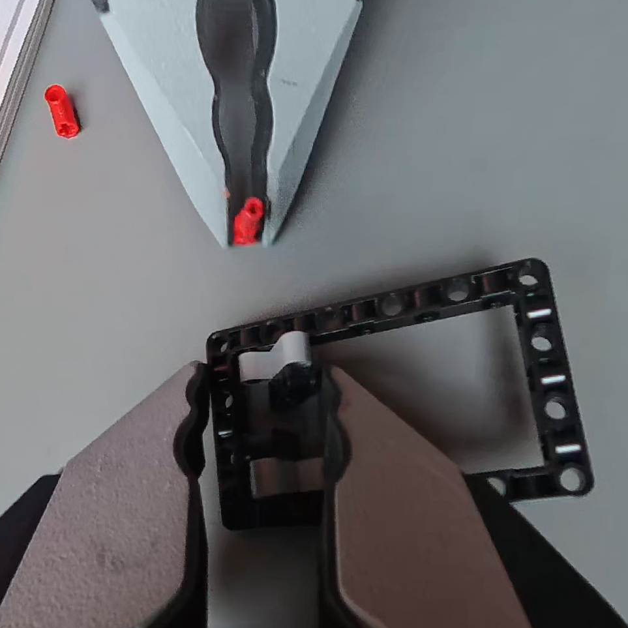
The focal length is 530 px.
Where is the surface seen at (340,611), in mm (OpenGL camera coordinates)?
(4, -40, -65)

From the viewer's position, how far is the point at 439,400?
0.152m

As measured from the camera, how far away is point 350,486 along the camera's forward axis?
88 mm

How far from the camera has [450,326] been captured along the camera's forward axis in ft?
0.531

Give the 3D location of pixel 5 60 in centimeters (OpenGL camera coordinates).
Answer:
(-11.3, 8.8, -20.4)

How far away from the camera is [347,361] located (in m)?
0.157

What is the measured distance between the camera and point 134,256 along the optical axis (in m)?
0.173

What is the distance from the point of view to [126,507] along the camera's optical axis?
80 mm

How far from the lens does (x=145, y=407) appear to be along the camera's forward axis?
0.107m

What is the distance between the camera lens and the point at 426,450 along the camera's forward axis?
10.0 centimetres

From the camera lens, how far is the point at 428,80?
0.200m

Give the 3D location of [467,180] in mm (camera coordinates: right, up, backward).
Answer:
(47, 38, -183)

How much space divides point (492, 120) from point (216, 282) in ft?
0.340
